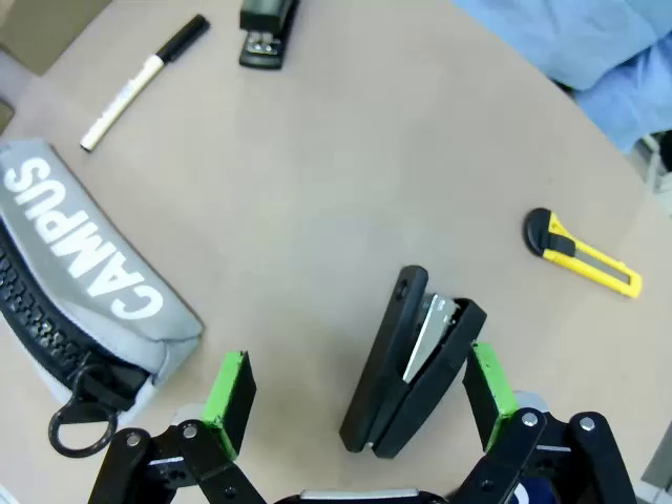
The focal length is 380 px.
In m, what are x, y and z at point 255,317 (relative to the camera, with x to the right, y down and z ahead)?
(-0.052, 0.037, 0.240)

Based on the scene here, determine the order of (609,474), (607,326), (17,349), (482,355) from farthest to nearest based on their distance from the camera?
(607,326) → (17,349) → (482,355) → (609,474)

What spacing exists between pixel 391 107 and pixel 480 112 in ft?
0.25

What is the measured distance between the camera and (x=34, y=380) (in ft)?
0.70

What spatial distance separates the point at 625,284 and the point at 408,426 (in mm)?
238

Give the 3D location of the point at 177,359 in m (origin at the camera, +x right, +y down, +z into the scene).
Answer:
(-0.094, 0.059, 0.209)

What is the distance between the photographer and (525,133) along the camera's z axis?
278mm

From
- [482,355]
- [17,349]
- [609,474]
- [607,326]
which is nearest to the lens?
[609,474]

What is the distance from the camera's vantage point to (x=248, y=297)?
24.1 centimetres

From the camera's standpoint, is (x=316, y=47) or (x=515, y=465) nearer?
(x=515, y=465)

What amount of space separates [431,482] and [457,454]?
0.094 feet

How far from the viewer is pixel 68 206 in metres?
0.21

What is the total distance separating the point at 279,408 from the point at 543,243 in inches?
8.77

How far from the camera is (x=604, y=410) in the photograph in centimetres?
26.5

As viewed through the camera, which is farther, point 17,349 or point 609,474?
point 17,349

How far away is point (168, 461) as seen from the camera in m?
0.08

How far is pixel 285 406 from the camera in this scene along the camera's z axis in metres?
0.24

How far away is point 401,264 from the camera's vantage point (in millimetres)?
255

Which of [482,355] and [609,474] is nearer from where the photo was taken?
[609,474]

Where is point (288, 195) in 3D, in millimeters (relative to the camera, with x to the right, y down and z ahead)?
(-32, -42, 250)

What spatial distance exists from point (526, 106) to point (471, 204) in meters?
0.11

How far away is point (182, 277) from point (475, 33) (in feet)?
1.03

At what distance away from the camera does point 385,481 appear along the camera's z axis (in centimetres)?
23.8
